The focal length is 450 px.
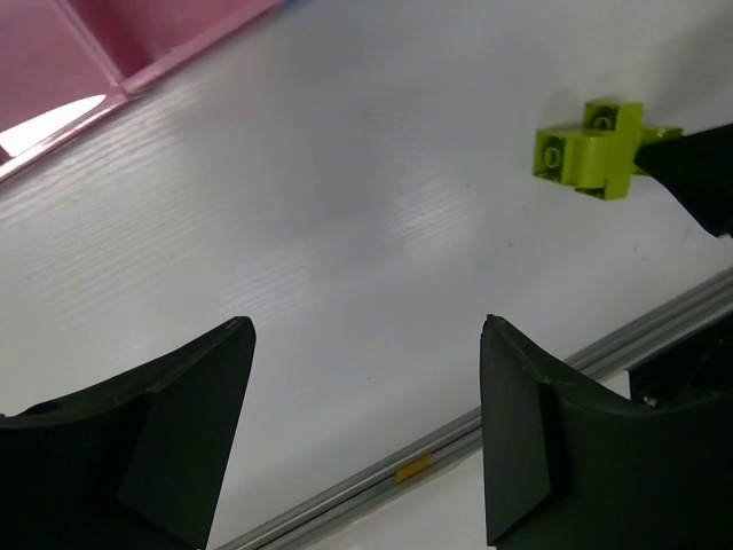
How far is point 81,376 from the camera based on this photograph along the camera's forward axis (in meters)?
0.280

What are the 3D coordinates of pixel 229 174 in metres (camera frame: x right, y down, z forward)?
(-0.079, -0.061, 0.260)

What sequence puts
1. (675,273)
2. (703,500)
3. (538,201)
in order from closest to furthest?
(703,500) < (538,201) < (675,273)

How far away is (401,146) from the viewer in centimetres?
28.4

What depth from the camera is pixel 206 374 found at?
0.359 ft

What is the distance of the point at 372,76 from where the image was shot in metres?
0.262

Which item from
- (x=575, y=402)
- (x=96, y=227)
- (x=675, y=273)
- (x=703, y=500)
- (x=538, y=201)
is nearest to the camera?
(x=703, y=500)

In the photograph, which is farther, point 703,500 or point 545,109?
point 545,109

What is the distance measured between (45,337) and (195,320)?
0.085m

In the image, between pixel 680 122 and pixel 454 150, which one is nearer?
pixel 454 150

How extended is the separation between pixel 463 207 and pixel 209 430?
245mm

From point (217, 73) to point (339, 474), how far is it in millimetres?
314

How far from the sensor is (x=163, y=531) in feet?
0.303

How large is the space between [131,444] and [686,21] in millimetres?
408

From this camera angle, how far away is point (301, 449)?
1.168 feet

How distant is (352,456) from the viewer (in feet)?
1.232

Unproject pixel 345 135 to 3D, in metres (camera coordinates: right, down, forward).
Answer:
(-0.013, -0.086, 0.271)

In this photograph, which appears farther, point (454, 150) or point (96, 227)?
point (454, 150)

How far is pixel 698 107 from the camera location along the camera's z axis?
341 millimetres

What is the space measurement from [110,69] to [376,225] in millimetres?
170

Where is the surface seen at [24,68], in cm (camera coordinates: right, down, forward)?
(-16.2, -10.0, 21.1)

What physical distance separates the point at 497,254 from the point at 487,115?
0.102 meters

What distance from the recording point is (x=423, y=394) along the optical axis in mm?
372
